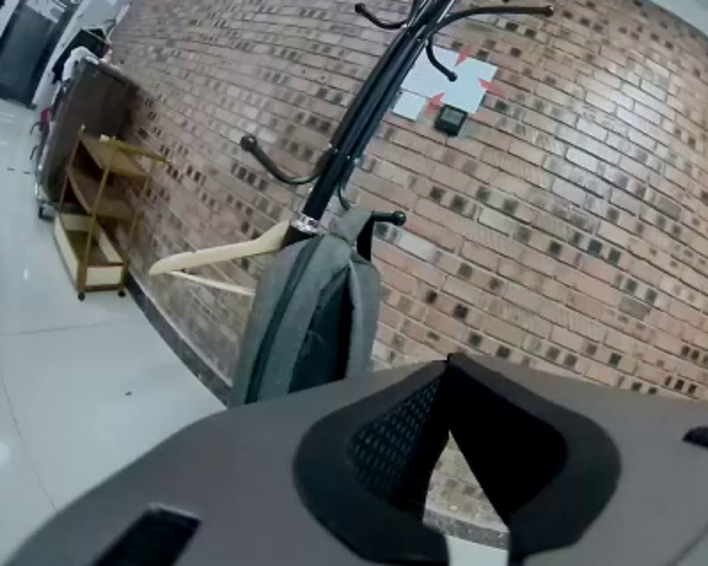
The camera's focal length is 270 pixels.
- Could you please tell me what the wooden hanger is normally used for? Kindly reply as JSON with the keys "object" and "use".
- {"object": "wooden hanger", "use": "hanging up clothes"}
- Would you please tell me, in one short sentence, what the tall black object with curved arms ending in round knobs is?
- It is a coat rack.
- How far away does the surface at 455,144 sit from the point where this was shot?
- 71.6 cm
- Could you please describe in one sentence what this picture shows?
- The picture shows a black coat stand holding a grey bag and a wooden hanger in front of a brick wall, with a shelved cart on the pale floor to the left and part of a gripper in the foreground.
- Can you tell how far the rack at 387,62 is from the camera?
- 33.5 cm
